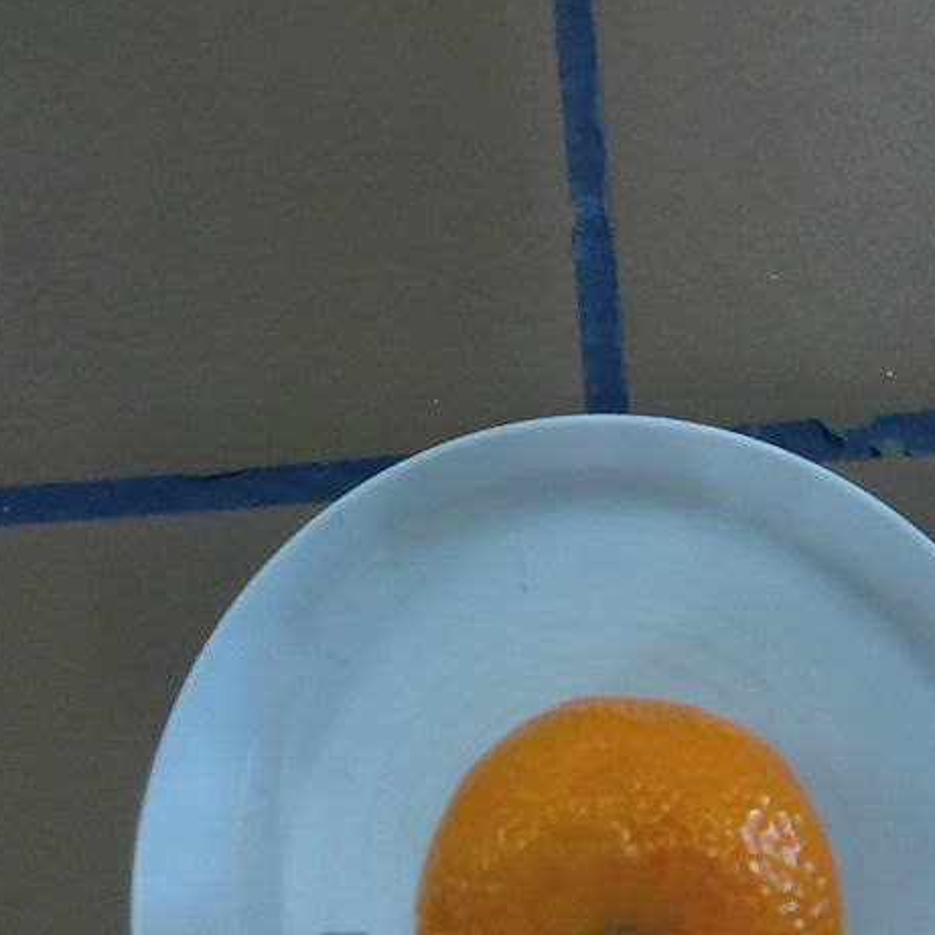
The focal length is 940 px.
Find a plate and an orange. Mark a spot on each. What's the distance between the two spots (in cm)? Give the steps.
Plate: at (331, 654), depth: about 20.3 cm
Orange: at (623, 824), depth: about 15.3 cm
Offset across the image: about 6.3 cm
Depth offset = 20.3 - 15.3 = 5.0 cm
Total distance = sqrt(offset across the image^2 + depth offset^2) = sqrt(6.3^2 + 5.0^2) = 8.0 cm
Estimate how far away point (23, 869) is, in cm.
21.3
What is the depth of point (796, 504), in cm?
18.8
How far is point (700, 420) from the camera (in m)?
0.209
